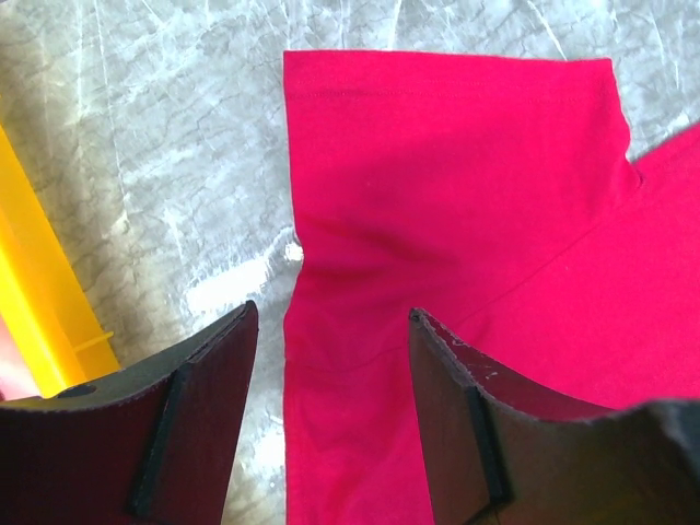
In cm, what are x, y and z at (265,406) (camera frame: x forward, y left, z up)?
(22.7, 4.4, -7.5)

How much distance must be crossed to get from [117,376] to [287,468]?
0.549 feet

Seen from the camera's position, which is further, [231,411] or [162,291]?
[162,291]

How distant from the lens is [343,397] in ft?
0.74

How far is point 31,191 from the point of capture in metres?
0.21

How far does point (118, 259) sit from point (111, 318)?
1.22 inches

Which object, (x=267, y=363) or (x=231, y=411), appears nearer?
(x=231, y=411)

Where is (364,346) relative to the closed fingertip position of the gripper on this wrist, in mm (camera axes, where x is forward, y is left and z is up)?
(75, -14, -25)

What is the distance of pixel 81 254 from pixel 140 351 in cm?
5.8

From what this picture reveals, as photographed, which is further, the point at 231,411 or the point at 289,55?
the point at 289,55

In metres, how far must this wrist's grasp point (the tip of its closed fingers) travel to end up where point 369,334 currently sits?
0.08

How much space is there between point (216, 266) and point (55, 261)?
0.07 metres

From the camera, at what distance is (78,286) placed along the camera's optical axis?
0.21 metres

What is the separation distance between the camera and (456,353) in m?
0.10

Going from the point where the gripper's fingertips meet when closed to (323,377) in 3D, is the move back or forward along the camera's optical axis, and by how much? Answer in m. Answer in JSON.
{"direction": "forward", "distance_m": 0.075}

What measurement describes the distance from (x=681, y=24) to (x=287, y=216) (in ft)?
0.77

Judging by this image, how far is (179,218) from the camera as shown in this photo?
219 mm

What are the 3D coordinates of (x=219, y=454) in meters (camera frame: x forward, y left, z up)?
(0.109, 0.033, -0.048)

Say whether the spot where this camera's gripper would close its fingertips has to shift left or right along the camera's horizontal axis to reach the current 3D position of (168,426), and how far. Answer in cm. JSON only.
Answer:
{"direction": "left", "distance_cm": 2.7}

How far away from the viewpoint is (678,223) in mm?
230

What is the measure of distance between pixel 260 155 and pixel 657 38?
221 mm

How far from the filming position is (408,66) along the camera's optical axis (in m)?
0.22

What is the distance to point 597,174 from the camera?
224 millimetres

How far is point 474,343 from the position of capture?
0.743 feet

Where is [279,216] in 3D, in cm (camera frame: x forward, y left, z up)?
(22.2, 3.6, 2.5)
